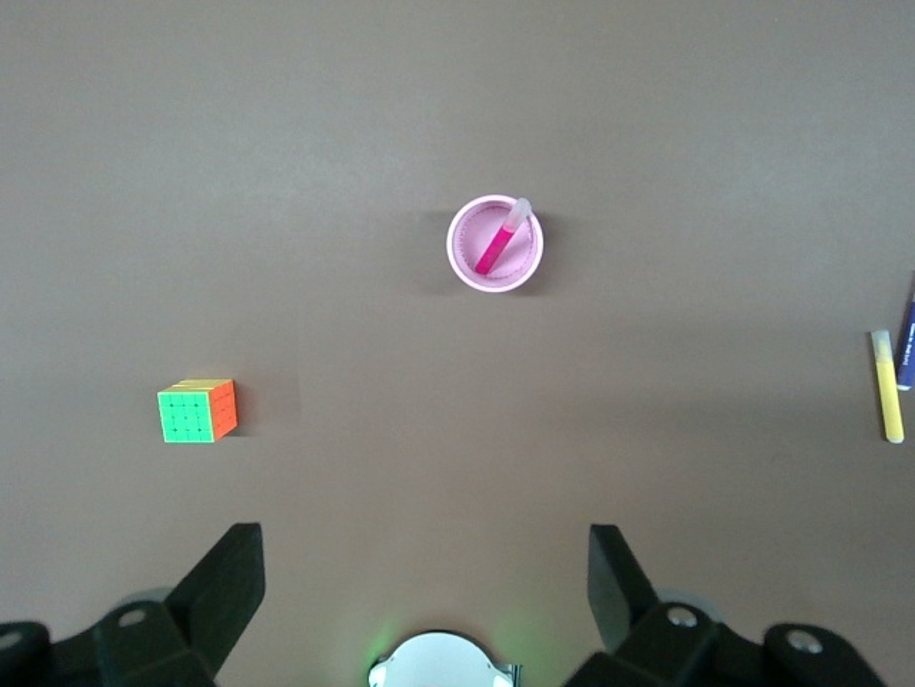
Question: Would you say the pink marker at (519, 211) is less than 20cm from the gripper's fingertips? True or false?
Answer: false

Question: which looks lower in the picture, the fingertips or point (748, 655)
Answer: point (748, 655)

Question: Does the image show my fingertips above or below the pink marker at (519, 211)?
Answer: below

